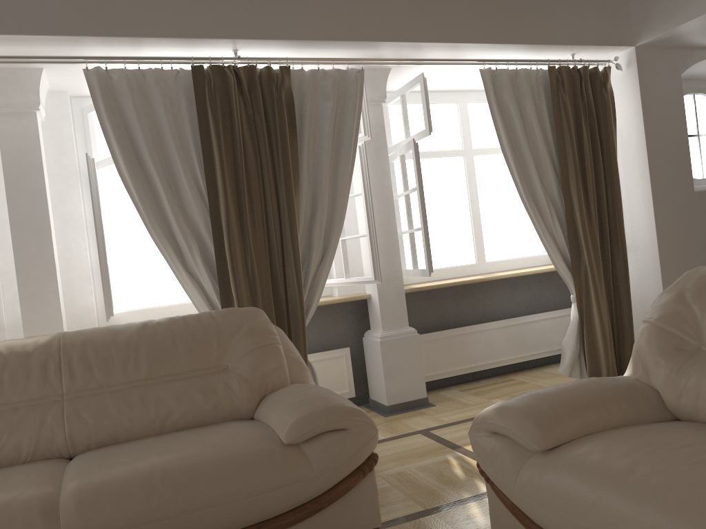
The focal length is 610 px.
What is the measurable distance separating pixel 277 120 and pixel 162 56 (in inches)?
26.9

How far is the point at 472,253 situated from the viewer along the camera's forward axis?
4.97 meters

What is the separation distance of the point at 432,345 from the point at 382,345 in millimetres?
618

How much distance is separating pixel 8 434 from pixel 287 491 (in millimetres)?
1060

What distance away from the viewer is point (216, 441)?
215 cm

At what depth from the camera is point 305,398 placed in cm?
229

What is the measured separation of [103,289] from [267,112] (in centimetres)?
133

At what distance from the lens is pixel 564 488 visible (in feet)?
5.24

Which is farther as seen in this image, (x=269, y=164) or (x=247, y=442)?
(x=269, y=164)

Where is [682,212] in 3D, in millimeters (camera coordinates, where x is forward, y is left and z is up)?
(4406, -2377, 375)

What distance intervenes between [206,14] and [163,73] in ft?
1.27

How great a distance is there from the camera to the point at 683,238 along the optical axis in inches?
173

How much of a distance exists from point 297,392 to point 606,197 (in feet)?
9.69

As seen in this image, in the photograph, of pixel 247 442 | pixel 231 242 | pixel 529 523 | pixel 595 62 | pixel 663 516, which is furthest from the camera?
pixel 595 62

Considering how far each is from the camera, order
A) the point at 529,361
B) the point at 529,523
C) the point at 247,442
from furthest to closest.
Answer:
the point at 529,361, the point at 247,442, the point at 529,523

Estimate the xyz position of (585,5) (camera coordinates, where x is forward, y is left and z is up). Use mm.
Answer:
(4142, -1572, 1758)

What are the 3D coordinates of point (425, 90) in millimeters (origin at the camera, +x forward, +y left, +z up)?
(4036, -476, 1149)

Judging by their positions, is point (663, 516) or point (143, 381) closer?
point (663, 516)

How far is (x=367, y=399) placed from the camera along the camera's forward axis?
4.44 meters

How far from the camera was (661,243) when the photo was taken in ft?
14.2

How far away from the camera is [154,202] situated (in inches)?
130

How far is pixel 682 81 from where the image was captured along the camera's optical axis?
4.78m

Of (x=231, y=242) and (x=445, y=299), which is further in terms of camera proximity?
(x=445, y=299)
